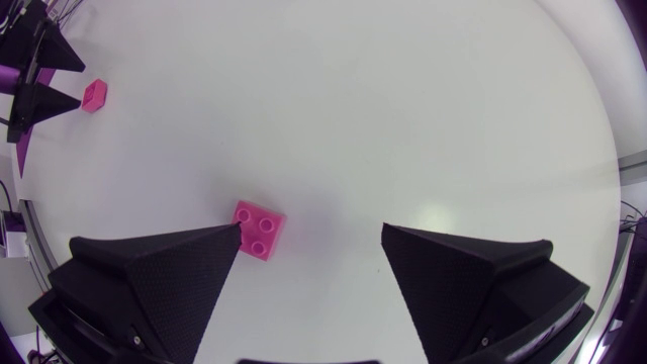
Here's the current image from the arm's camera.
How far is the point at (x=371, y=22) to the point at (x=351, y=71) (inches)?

approximately 2.6 inches

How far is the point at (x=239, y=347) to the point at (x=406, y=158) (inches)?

approximately 8.1 inches

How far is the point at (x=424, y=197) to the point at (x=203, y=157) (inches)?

approximately 6.8 inches

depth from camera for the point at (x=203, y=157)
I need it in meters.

approximately 0.167 meters

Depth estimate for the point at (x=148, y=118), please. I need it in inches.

approximately 6.9 inches

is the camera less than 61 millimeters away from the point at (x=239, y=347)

no

